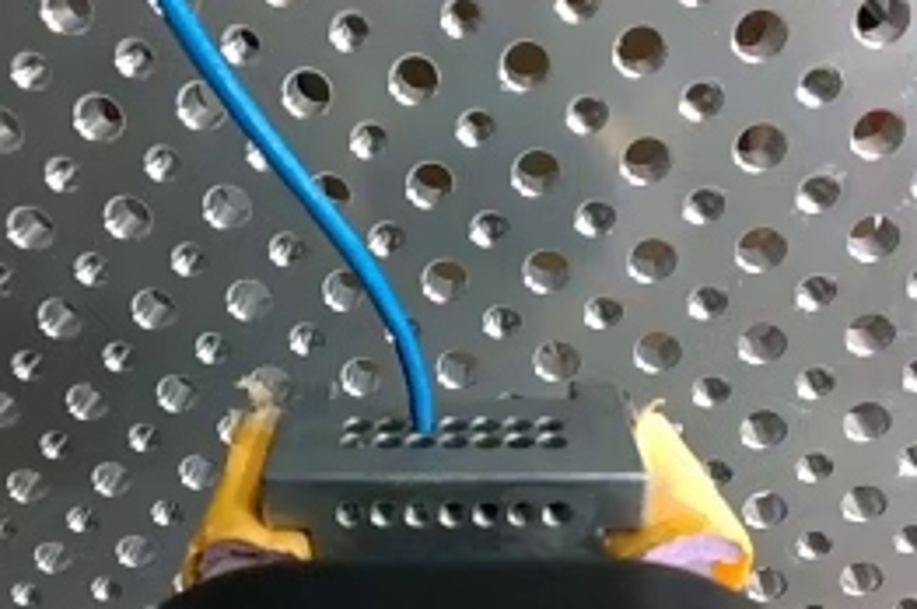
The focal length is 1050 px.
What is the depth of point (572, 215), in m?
0.200
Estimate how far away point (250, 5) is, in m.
0.187
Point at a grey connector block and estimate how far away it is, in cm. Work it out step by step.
Location: (505, 488)
Edges: (266, 480), (641, 470)
Size in the image = √((641 − 266)² + (480 − 470)²) = 375 px
True size ≈ 4.0 cm
Distance from the camera = focal length × true size / size in the image = 1050 × 4.0 / 375 = 11.2 cm
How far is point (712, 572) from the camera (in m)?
0.116
